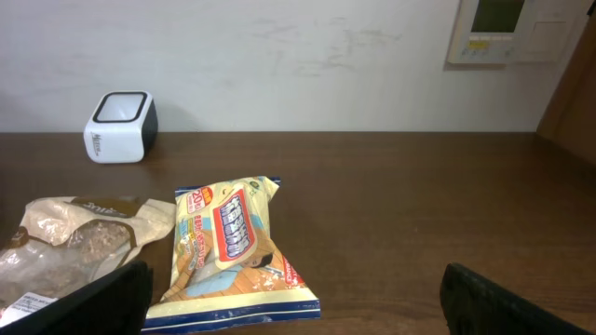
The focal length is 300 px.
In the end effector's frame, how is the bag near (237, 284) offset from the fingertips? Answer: left: 46 millimeters, then down: 110 millimeters, then forward: 103 millimeters
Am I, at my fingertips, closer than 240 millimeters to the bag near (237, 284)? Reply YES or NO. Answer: YES
